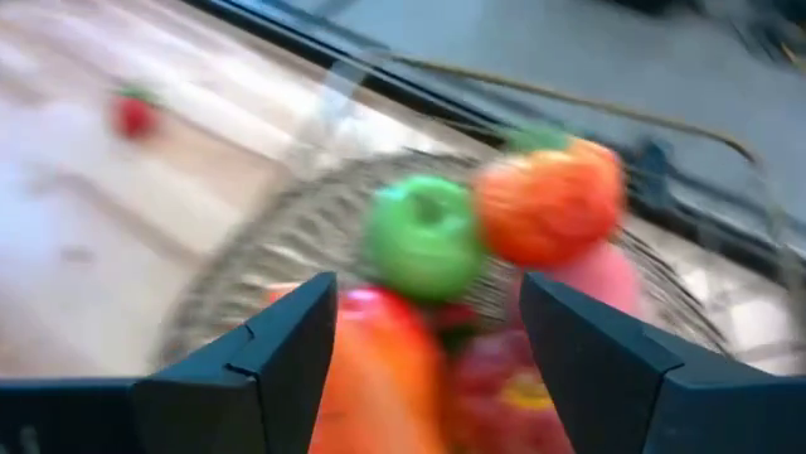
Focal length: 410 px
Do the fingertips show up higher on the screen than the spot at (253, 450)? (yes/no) Yes.
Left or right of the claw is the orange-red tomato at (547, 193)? Right.
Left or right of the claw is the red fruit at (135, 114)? Left.
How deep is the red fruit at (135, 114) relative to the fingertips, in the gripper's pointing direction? 262 mm.
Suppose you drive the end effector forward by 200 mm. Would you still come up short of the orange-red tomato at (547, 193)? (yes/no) No.
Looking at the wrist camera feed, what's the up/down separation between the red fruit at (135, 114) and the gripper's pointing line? Up 23 mm.
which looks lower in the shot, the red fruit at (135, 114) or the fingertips The fingertips.
